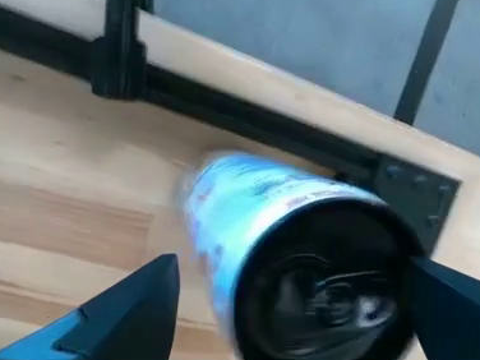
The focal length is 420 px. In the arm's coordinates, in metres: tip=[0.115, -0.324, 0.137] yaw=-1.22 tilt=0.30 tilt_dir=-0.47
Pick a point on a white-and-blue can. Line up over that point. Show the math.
White-and-blue can: at (307, 271)
Where the gripper would land: (300, 270)
Error right in the picture ~ 0.002 m
Error up in the picture ~ -0.001 m
Picture right, in the arm's axes = (cos(yaw), sin(yaw)) = (cos(-1.22), sin(-1.22)) = (0.344, -0.939)
Picture up, in the arm's axes = (-sin(yaw), cos(yaw)) = (0.939, 0.344)
Move = error right * picture right + error up * picture up = 0.002 * (0.344, -0.939) + (-0.001) * (0.939, 0.344) = (0.000, -0.002) m
Goal = tip + move = (0.115, -0.324) + (0.000, -0.002) = (0.115, -0.326) m
Length of the move = sqrt(0.000**2 + (-0.002)**2) = 0.002 m
Already lined up (within 0.02 m)? 0.002 < 0.02, so yes
